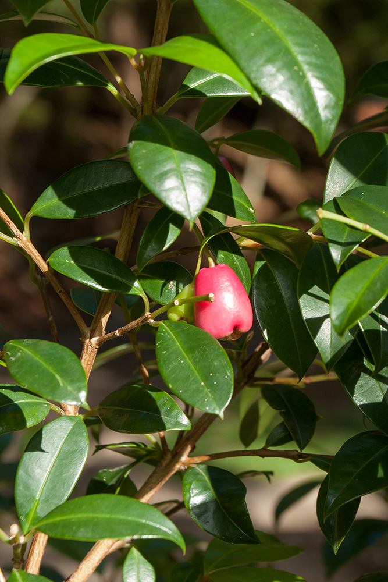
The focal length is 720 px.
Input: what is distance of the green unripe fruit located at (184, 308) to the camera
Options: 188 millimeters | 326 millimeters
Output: 326 millimeters
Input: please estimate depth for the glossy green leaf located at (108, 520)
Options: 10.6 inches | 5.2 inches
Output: 10.6 inches
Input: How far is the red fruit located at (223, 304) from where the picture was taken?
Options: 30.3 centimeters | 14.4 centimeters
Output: 30.3 centimeters
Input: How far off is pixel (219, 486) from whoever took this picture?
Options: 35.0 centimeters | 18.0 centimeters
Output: 35.0 centimeters
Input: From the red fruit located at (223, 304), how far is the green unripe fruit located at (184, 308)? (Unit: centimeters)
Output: 2.8 centimeters
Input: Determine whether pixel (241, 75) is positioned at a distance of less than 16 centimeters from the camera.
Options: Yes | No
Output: No
